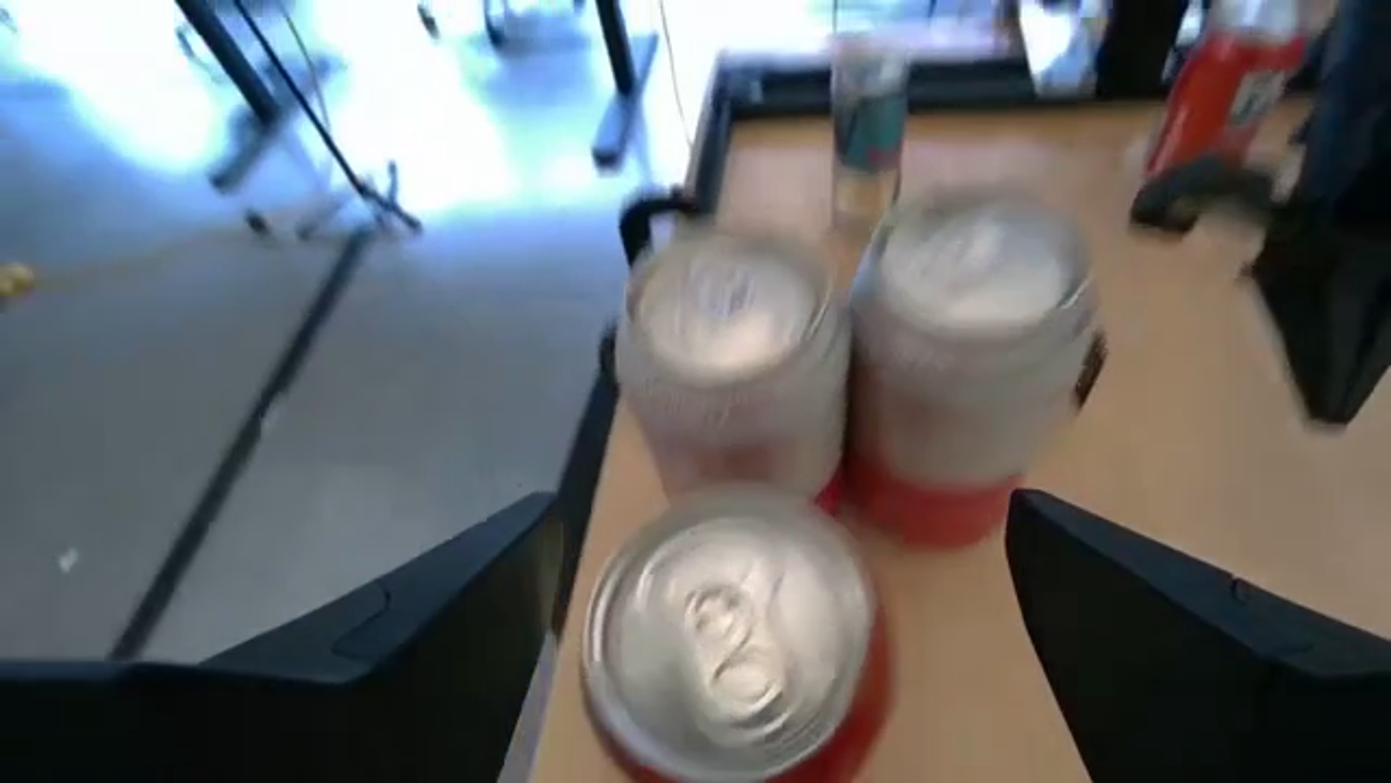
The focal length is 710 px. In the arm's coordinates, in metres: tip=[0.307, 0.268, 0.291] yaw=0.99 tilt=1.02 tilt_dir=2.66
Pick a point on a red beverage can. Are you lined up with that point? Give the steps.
Red beverage can: pixel (731, 349)
Where the gripper would land if lowered straight down: (784, 601)
Gap right in the picture ≈ -0.008 m
Gap up in the picture ≈ 0.063 m
Picture right, in the arm's axes = (cos(yaw), sin(yaw)) = (cos(0.99), sin(0.99)) = (0.549, 0.836)
Picture up, in the arm's axes = (-sin(yaw), cos(yaw)) = (-0.836, 0.549)
Move = gap right * picture right + gap up * picture up = -0.008 * (0.549, 0.836) + 0.063 * (-0.836, 0.549) = (-0.057, 0.028) m
Target = tip + move = (0.307, 0.268) + (-0.057, 0.028) = (0.250, 0.296) m
Length of the move = sqrt((-0.057)^2 + 0.028^2) = 0.064 m
Lined up (within 0.02 m)? 0.064 >= 0.02, so no
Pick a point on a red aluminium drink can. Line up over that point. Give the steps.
Red aluminium drink can: pixel (735, 634)
Where the gripper would land if lowered straight down: (784, 601)
Gap right in the picture ≈ -0.009 m
Gap up in the picture ≈ -0.006 m
Picture right, in the arm's axes = (cos(yaw), sin(yaw)) = (cos(0.99), sin(0.99)) = (0.549, 0.836)
Picture up, in the arm's axes = (-sin(yaw), cos(yaw)) = (-0.836, 0.549)
Move = gap right * picture right + gap up * picture up = -0.009 * (0.549, 0.836) + (-0.006) * (-0.836, 0.549) = (0.000, -0.011) m
Target = tip + move = (0.307, 0.268) + (0.000, -0.011) = (0.307, 0.257) m
Length of the move = sqrt(0.000^2 + (-0.011)^2) = 0.011 m
Lined up before moving (within 0.02 m)? 0.011 < 0.02, so yes
